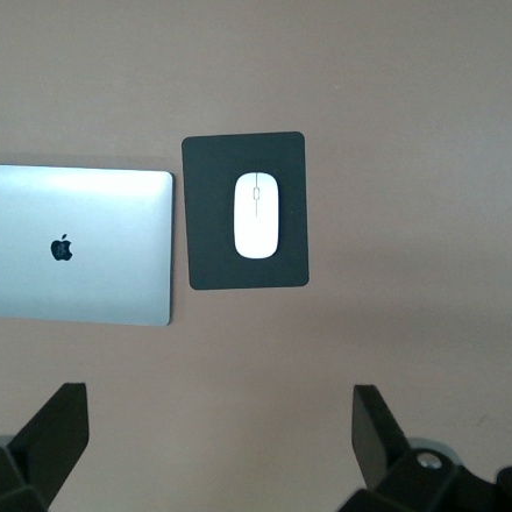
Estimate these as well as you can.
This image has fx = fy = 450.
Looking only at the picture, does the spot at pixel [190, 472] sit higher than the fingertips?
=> No.
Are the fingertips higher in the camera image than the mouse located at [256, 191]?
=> No.
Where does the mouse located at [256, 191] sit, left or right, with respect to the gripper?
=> Right.
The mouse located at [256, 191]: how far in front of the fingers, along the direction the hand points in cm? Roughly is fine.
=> 44 centimetres.
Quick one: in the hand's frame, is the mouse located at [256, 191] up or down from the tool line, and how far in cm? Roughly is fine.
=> 8 centimetres up.
